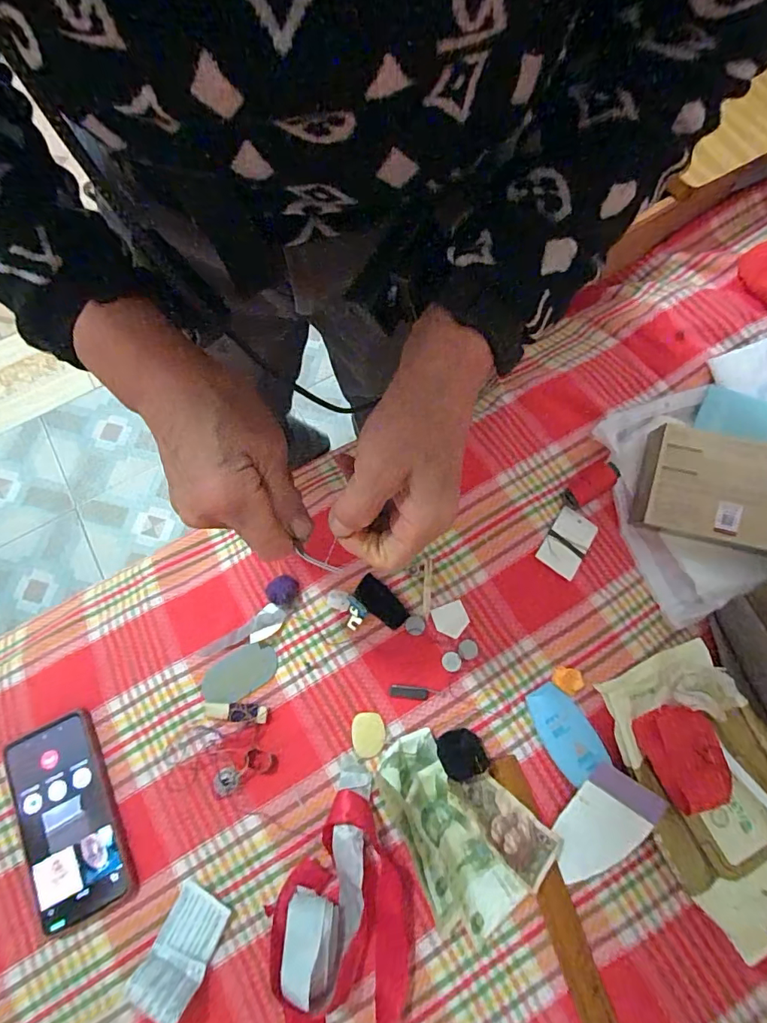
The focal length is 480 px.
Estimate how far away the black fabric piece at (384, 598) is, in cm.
47.1
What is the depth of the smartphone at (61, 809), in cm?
42.1
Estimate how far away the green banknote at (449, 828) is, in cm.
40.4
